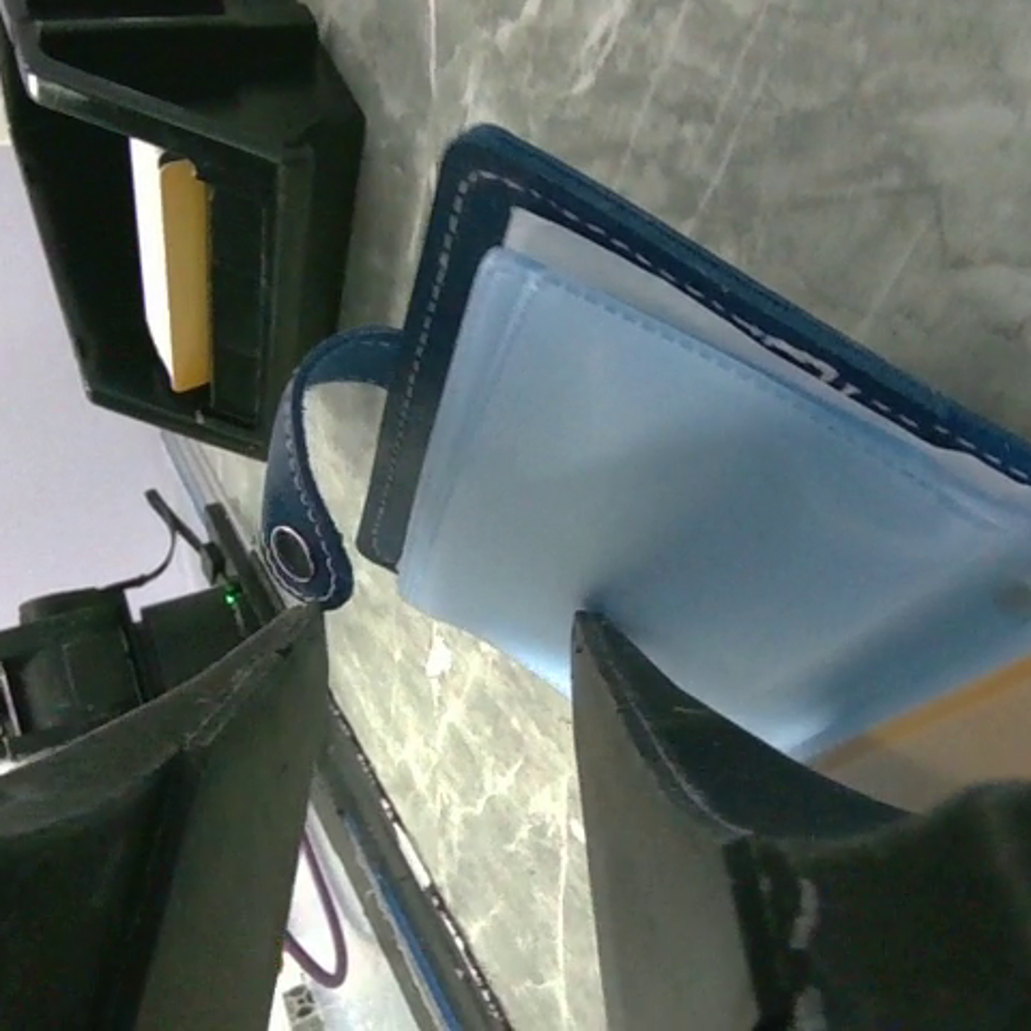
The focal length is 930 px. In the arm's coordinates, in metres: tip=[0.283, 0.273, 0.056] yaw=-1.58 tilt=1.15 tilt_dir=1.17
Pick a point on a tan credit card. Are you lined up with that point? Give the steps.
Tan credit card: at (1023, 724)
Where the gripper would land if it went straight down: (677, 562)
Offset right in the picture ≈ 0.069 m
Offset up in the picture ≈ 0.021 m (measured parallel to the ground, though from here the point appears below the landing spot)
Picture right, in the arm's axes = (cos(yaw), sin(yaw)) = (cos(-1.58), sin(-1.58)) = (-0.009, -1.000)
Picture up, in the arm's axes = (-sin(yaw), cos(yaw)) = (1.000, -0.009)
Move = offset right × picture right + offset up × picture up = 0.069 × (-0.009, -1.000) + 0.021 × (1.000, -0.009) = (0.020, -0.069) m
Goal = tip + move = (0.283, 0.273) + (0.020, -0.069) = (0.303, 0.204) m
Length of the move = √(0.020² + (-0.069)²) = 0.072 m
Lined up (within 0.02 m)? 0.072 ≥ 0.02, so no
